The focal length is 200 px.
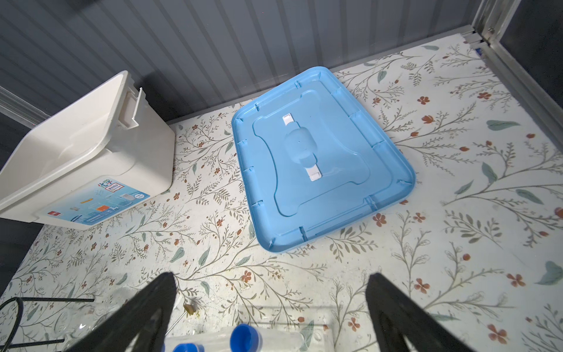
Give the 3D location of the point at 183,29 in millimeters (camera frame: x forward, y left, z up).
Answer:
(425, 188, 286)

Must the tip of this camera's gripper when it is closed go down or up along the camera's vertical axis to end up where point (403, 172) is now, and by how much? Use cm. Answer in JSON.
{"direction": "up", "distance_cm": 4.8}

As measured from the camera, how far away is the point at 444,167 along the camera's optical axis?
0.271m

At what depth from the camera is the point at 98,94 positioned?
17.86 inches

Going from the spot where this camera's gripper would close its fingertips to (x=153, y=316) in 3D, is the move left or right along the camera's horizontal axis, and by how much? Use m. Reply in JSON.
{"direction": "left", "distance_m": 0.044}

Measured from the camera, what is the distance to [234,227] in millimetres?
350

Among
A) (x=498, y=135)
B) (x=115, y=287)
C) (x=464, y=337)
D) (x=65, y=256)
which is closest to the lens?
(x=464, y=337)

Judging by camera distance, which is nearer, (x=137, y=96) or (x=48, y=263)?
(x=137, y=96)

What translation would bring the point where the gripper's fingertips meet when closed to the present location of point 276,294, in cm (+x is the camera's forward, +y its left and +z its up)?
(18.0, -0.8, -11.0)

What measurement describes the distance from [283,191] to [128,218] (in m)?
0.382

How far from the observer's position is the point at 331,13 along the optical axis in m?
0.391

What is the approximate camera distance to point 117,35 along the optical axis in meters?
0.441

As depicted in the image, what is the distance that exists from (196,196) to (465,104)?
1.612ft

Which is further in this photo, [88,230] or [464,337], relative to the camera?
[88,230]

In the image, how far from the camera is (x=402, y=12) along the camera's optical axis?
385 millimetres

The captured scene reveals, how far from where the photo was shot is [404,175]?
0.281m

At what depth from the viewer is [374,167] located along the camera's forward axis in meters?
0.301

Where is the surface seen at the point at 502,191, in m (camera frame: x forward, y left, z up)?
(0.236, -0.277, -0.023)

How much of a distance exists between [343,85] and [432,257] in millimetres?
300

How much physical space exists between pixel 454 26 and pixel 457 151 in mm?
302

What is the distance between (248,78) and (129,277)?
0.490 metres

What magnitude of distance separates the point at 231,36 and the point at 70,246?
0.619 m

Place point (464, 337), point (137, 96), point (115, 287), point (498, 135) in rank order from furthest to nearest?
point (137, 96) > point (115, 287) > point (498, 135) > point (464, 337)

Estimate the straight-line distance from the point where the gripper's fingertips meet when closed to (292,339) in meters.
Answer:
0.208

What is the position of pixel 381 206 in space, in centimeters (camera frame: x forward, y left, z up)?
(27.3, -15.2, -4.6)

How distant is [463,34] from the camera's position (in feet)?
1.274
